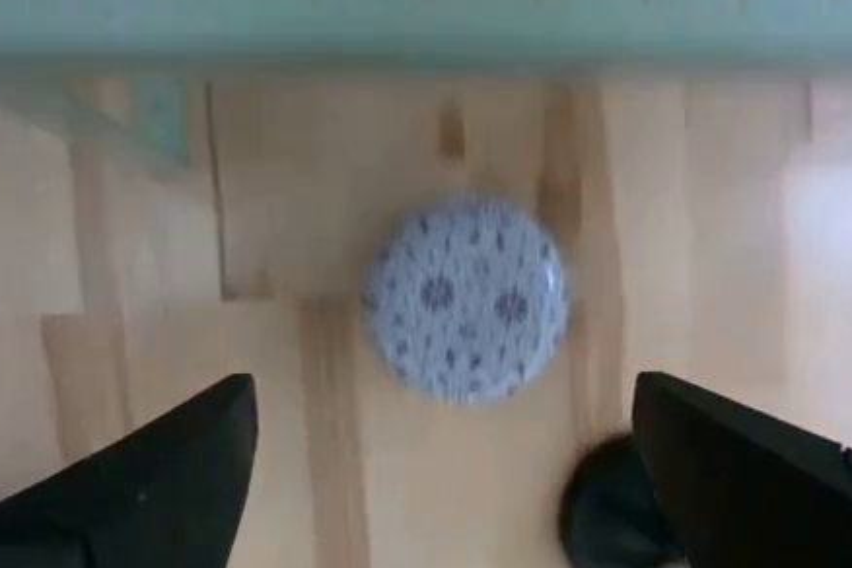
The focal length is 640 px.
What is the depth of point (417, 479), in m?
0.231
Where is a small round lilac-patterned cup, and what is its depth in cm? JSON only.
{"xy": [467, 286], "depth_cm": 18.3}
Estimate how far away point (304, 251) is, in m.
0.218
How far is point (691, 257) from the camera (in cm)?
24.6
